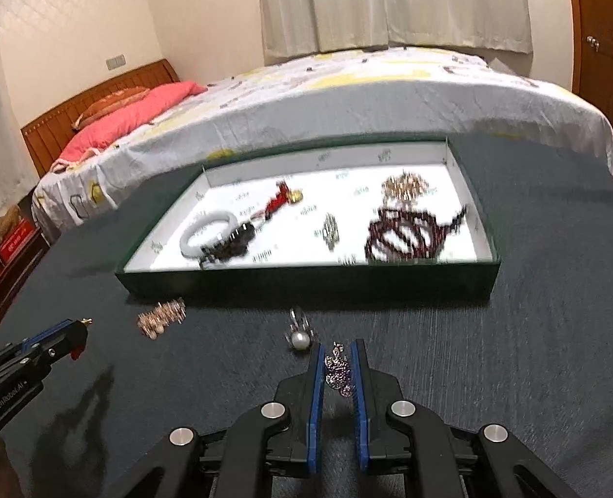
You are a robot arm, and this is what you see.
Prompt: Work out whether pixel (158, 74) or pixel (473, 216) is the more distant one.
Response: Pixel (158, 74) is further away.

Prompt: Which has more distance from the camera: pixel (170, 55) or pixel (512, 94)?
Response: It would be pixel (170, 55).

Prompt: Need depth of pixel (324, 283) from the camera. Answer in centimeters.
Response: I'd say 19.7 cm.

